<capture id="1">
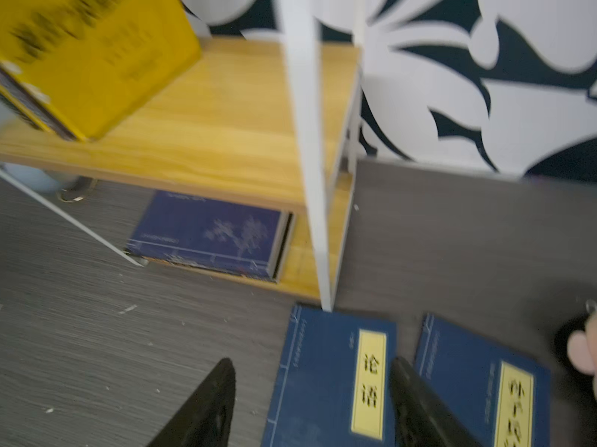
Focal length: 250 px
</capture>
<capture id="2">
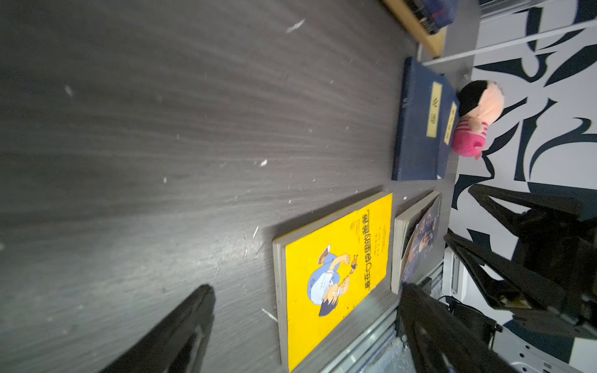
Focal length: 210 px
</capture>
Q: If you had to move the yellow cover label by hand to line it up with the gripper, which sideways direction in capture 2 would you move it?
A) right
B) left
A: B)
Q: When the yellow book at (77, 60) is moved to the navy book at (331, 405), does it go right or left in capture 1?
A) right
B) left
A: A)
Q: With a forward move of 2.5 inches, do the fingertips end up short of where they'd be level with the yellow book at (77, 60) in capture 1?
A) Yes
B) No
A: A)
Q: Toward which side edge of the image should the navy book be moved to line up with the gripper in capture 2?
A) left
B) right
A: A)
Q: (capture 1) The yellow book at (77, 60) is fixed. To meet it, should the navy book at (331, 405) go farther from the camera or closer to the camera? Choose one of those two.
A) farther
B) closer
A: B)
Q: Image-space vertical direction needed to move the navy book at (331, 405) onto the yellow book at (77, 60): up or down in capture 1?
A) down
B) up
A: B)
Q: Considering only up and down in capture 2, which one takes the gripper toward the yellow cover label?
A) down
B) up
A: B)
